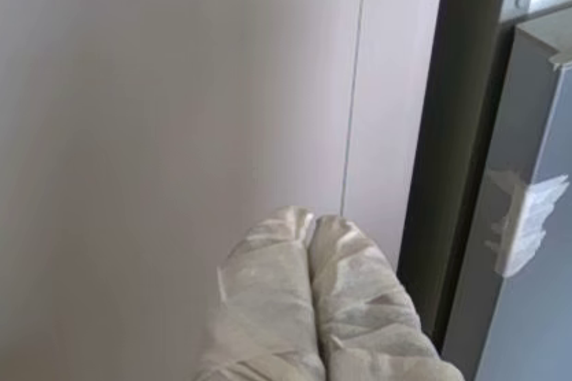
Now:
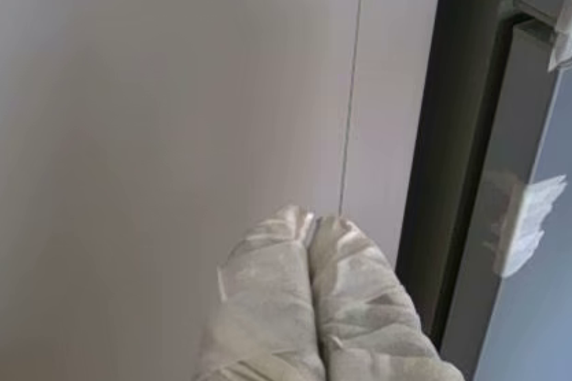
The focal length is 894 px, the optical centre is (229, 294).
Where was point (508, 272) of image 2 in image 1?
[509, 272]
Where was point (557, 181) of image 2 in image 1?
[559, 181]
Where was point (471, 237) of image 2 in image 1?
[472, 238]
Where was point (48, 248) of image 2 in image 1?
[49, 250]
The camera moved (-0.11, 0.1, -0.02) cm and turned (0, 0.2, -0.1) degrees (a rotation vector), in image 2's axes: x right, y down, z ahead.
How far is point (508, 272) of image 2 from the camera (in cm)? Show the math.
Same point in image 1: (509, 272)
Lens distortion: small
Corrected for the turn = (509, 272) rotated by (0, -0.2, 0.1) degrees = (506, 273)
Disparity in x = 506 - 508 = -2 px, too small to triangulate
Depth by eye: about 69.1 cm
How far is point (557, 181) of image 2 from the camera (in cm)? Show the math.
Same point in image 1: (559, 181)
Lens distortion: small
Corrected for the turn = (559, 181) rotated by (0, -0.2, 0.1) degrees = (556, 182)
Disparity in x = 556 - 557 = -1 px, too small to triangulate
Depth by eye: about 64.3 cm
